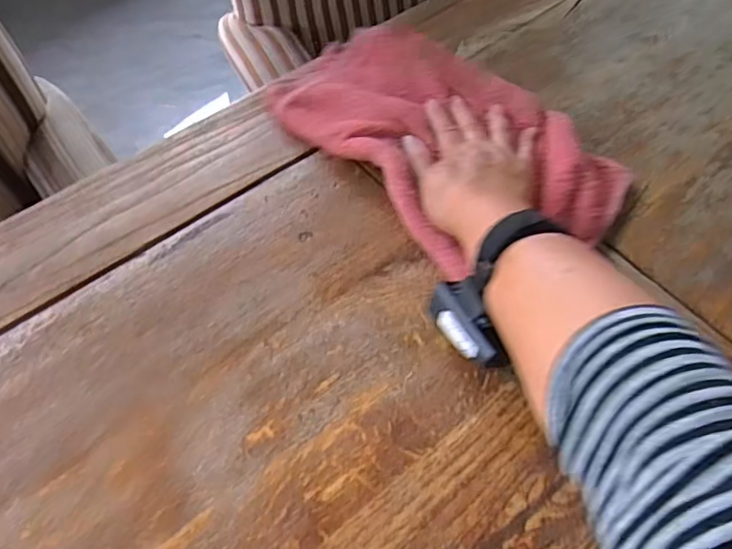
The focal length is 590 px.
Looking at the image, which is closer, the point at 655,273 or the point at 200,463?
the point at 200,463

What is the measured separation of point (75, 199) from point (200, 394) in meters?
0.243

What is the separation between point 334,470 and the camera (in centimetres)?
41.5

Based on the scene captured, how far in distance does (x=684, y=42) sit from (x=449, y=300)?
467mm

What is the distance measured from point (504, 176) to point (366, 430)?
0.760 ft

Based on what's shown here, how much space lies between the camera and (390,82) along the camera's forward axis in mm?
597

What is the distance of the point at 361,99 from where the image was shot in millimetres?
581

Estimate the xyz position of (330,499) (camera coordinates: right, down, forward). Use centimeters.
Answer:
(-2.4, 15.4, 40.3)

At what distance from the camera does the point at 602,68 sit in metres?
0.642

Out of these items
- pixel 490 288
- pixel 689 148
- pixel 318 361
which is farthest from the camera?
pixel 689 148

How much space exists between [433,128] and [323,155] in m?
0.110

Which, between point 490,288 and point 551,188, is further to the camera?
point 551,188

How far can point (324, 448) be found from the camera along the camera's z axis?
0.423 meters

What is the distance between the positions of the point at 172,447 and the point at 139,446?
2.5cm

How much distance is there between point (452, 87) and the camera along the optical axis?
592 mm

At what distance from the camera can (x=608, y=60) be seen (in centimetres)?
65.0

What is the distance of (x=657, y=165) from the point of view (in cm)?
56.1

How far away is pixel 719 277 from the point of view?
496mm

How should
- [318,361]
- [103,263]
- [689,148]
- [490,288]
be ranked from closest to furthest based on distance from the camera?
[490,288] < [318,361] < [103,263] < [689,148]

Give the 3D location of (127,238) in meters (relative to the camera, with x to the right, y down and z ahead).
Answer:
(-0.214, -0.032, 0.530)

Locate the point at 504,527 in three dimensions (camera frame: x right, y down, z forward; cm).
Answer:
(9.2, 16.8, 39.2)

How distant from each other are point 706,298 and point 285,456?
363mm

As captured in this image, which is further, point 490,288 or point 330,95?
point 330,95
